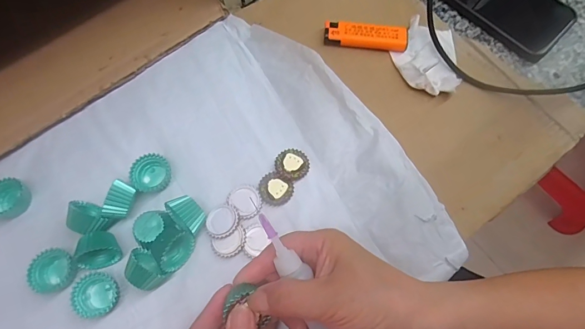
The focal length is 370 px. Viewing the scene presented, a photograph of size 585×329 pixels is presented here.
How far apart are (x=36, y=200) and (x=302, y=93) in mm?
247

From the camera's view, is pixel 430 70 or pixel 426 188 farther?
pixel 430 70

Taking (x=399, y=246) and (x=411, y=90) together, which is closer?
(x=399, y=246)

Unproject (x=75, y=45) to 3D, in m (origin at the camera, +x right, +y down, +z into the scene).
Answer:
(-0.208, -0.114, 0.356)

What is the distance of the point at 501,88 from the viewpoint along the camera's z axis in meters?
0.355

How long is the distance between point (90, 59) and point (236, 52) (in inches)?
5.36

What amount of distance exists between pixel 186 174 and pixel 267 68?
0.124 meters

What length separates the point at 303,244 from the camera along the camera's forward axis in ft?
0.832

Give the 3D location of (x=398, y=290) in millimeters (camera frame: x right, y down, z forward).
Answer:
(64, 76, 225)

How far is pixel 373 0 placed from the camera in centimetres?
38.7

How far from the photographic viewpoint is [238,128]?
0.337 metres

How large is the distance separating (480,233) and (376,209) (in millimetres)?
853

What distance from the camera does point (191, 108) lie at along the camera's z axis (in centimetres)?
34.5

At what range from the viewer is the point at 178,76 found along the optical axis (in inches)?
13.93

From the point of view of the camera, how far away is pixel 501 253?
39.86 inches

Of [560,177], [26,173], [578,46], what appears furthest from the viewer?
[560,177]

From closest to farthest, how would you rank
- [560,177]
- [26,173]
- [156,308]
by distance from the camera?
[156,308], [26,173], [560,177]

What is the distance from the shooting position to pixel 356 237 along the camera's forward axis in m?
0.302

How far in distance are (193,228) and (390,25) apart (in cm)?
26.8

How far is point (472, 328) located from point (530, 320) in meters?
0.040

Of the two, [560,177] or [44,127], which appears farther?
[560,177]

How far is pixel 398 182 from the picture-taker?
1.007 feet

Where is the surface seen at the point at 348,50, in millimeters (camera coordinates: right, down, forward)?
(55, -111, 360)
